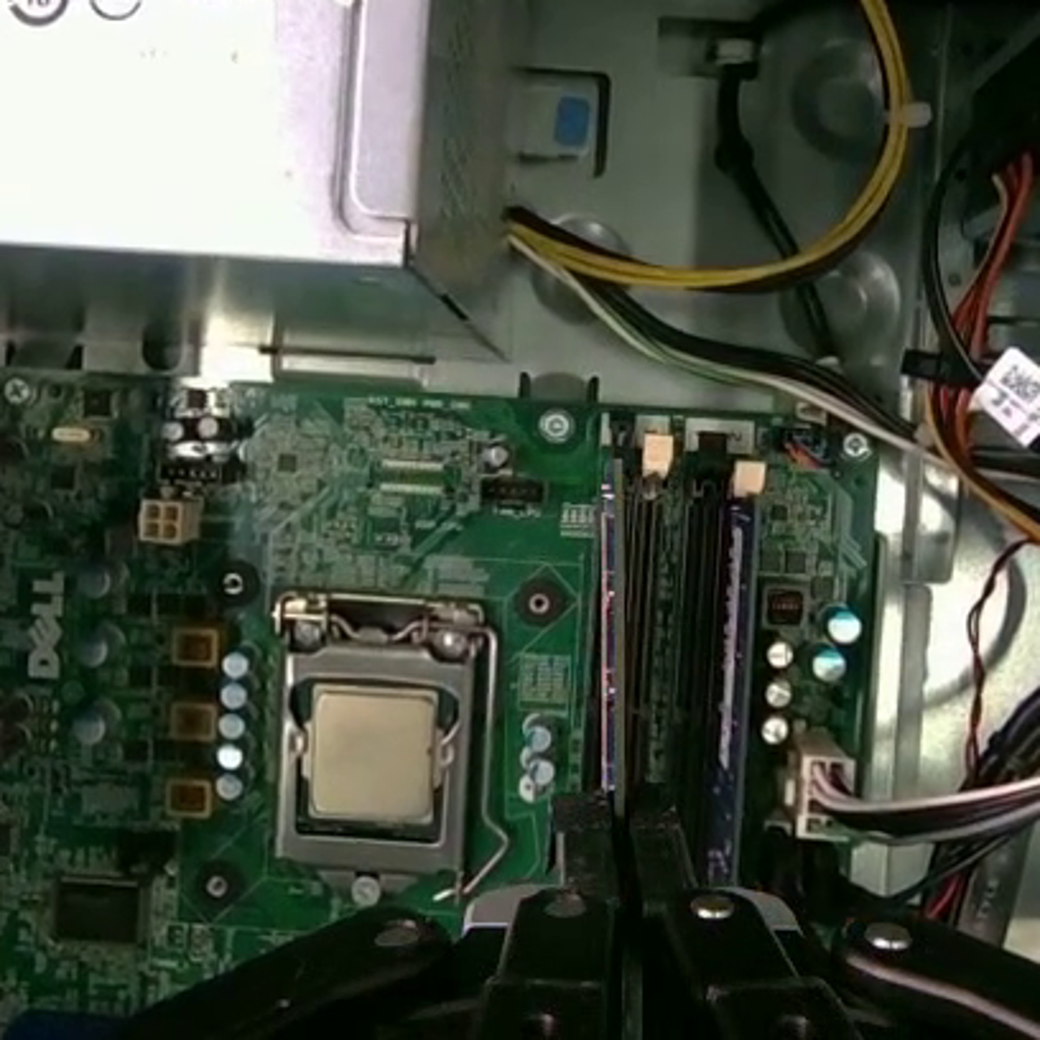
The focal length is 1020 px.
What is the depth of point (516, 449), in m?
0.25
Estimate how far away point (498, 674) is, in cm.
24.4
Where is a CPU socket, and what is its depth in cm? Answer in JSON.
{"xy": [383, 707], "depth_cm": 24.0}
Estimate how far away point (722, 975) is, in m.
0.09
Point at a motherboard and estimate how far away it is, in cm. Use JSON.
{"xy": [274, 656], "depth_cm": 24.5}
